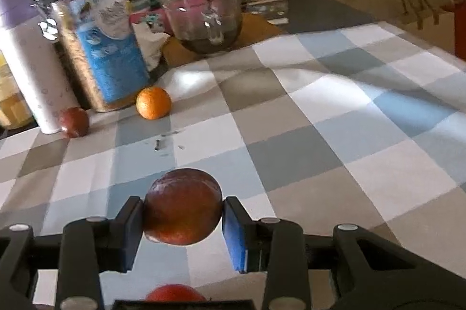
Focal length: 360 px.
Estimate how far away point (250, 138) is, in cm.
31.3
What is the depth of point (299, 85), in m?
0.362
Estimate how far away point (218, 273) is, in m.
0.201
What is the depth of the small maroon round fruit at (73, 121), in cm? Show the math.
True size ≈ 3.5 cm
Edges: (71, 108), (77, 137)
Size in the image = √((77 − 71)² + (137 − 108)²) = 30 px
Distance from the camera = focal length × true size ÷ size in the image = 360 × 3.5 ÷ 30 = 42.0 cm
